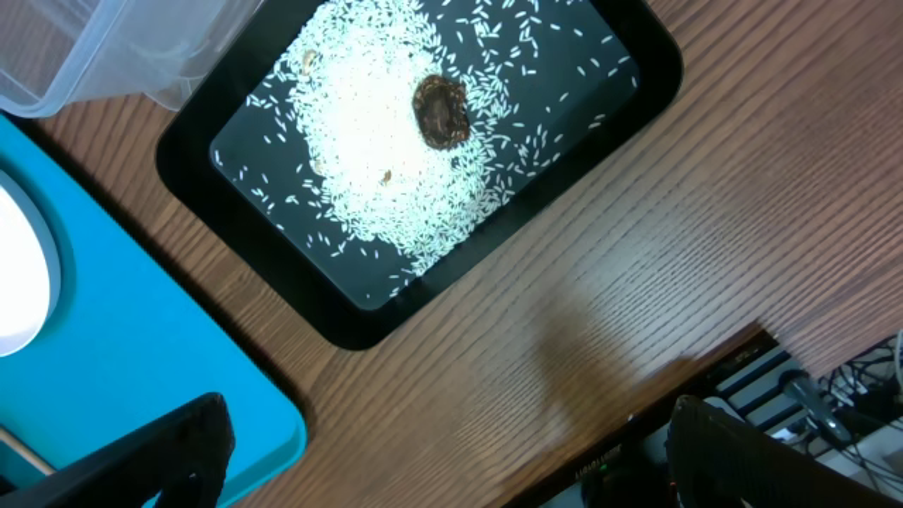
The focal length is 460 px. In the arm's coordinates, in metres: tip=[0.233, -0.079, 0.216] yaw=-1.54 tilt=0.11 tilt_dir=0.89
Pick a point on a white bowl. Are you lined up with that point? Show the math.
White bowl: pixel (30, 258)
Where the gripper would land: (478, 187)
Error right in the picture ≈ -0.348 m
Error up in the picture ≈ -0.062 m
Picture right, in the arm's axes = (cos(yaw), sin(yaw)) = (cos(-1.54), sin(-1.54)) = (0.031, -1.000)
Picture up, in the arm's axes = (-sin(yaw), cos(yaw)) = (1.000, 0.031)
Move = error right × picture right + error up × picture up = -0.348 × (0.031, -1.000) + (-0.062) × (1.000, 0.031) = (-0.073, 0.346) m
New position = tip + move = (0.233, -0.079) + (-0.073, 0.346) = (0.160, 0.267) m
Distance to move = √((-0.073)² + 0.346²) = 0.354 m
Lined up (within 0.02 m)? 0.354 ≥ 0.02, so no
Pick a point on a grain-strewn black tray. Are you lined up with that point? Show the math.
Grain-strewn black tray: pixel (340, 288)
Where the gripper would land: (478, 187)
Error right in the picture ≈ -0.101 m
Error up in the picture ≈ -0.079 m
Picture right, in the arm's axes = (cos(yaw), sin(yaw)) = (cos(-1.54), sin(-1.54)) = (0.031, -1.000)
Picture up, in the arm's axes = (-sin(yaw), cos(yaw)) = (1.000, 0.031)
Move = error right × picture right + error up × picture up = -0.101 × (0.031, -1.000) + (-0.079) × (1.000, 0.031) = (-0.082, 0.099) m
New position = tip + move = (0.233, -0.079) + (-0.082, 0.099) = (0.151, 0.020) m
Distance to move = √((-0.082)² + 0.099²) = 0.129 m
Lined up (within 0.02 m)? 0.129 ≥ 0.02, so no
